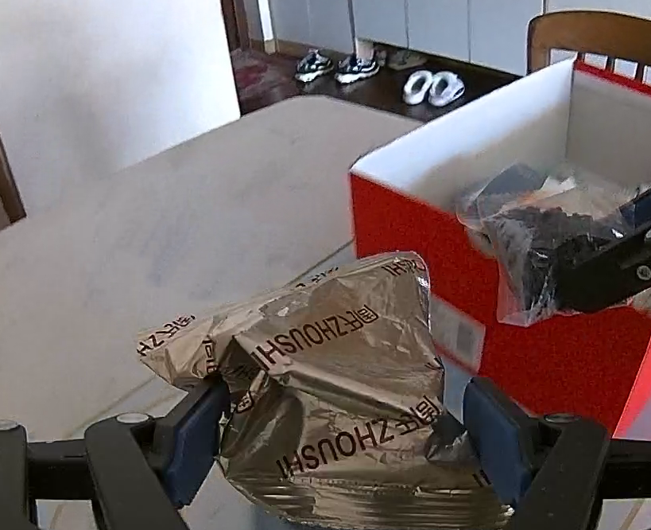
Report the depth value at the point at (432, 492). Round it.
12 cm

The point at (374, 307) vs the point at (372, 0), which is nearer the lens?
the point at (374, 307)

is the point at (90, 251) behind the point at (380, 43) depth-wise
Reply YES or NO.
NO

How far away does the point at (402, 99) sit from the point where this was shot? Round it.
234 cm

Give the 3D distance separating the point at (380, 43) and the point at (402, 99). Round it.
35 cm

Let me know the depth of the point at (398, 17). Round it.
228 cm

